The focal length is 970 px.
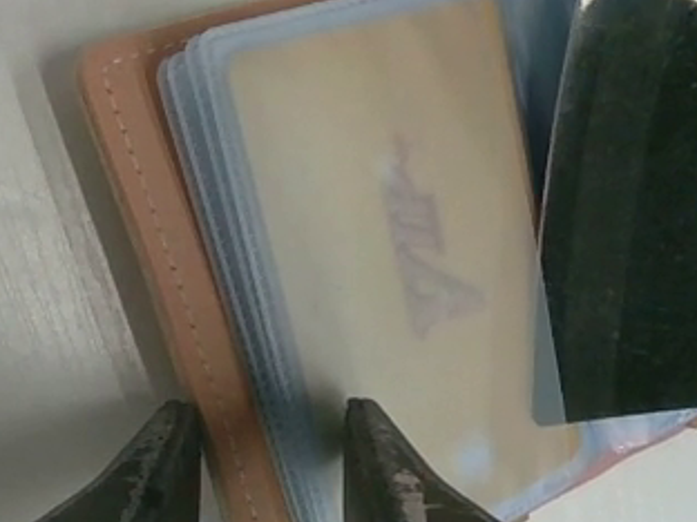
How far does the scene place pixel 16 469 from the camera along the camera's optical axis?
0.445ft

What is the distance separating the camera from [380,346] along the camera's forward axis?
15.3cm

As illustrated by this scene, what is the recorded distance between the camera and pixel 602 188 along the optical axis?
0.17 m

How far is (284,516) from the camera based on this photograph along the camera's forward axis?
5.83 inches

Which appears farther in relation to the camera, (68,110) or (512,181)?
(512,181)

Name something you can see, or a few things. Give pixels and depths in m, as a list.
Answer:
- yellowish card (371, 190): 0.152 m
- black credit card (648, 190): 0.175 m

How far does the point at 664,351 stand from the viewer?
0.18 m

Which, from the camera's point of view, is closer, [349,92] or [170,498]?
[170,498]

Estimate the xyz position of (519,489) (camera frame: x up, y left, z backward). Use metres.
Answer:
(-0.040, -0.030, -0.171)

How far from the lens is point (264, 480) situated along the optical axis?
5.73 inches

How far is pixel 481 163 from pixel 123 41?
0.06 meters

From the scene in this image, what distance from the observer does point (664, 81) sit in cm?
17.0

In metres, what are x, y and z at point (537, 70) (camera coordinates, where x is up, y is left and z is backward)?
(0.033, -0.032, -0.172)

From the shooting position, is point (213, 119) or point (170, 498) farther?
point (213, 119)

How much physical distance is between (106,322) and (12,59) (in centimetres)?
4.0

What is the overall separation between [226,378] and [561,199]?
0.07 metres

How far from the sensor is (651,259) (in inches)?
7.01

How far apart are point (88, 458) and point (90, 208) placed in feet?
0.12
